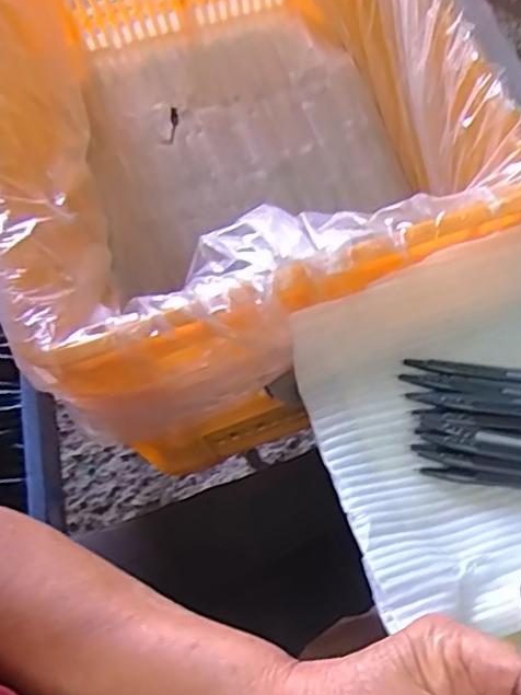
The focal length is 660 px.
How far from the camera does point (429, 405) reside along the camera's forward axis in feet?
1.255

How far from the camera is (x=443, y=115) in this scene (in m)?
0.497

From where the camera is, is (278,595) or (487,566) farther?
(278,595)

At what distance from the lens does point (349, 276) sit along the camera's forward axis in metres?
0.408

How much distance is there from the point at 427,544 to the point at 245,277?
188mm

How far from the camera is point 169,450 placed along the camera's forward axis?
62.1cm

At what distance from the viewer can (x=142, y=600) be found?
0.970ft

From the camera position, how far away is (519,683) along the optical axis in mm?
220

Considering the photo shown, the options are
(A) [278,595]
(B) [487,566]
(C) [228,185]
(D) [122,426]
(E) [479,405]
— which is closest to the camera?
(B) [487,566]

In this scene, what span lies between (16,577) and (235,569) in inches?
6.98

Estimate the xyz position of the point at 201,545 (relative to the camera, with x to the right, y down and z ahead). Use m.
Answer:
(-0.038, 0.137, 0.455)

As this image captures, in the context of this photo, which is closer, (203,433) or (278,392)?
(278,392)

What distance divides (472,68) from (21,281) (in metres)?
0.324

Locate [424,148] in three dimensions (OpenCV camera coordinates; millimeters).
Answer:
(134, -157, 534)

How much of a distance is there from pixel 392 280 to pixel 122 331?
0.530 feet

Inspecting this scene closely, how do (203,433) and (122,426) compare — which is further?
(203,433)

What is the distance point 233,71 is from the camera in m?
0.742

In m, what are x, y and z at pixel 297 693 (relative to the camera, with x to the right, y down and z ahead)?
(0.014, 0.134, 0.246)

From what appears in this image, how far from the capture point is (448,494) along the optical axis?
1.173ft

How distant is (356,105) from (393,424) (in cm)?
42.0

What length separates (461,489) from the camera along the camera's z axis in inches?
14.10

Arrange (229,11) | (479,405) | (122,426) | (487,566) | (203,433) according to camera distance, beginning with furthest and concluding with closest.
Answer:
1. (229,11)
2. (203,433)
3. (122,426)
4. (479,405)
5. (487,566)

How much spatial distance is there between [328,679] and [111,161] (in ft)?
1.877
